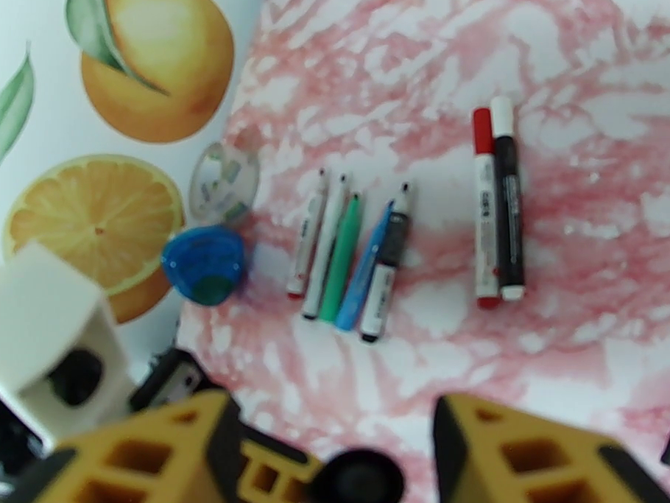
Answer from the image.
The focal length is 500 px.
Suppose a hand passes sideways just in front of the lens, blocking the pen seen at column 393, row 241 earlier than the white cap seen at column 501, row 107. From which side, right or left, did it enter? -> left
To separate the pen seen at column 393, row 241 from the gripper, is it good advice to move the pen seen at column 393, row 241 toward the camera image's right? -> yes
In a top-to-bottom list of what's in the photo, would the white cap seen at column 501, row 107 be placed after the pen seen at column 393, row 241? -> no
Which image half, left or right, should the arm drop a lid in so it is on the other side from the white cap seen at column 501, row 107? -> left
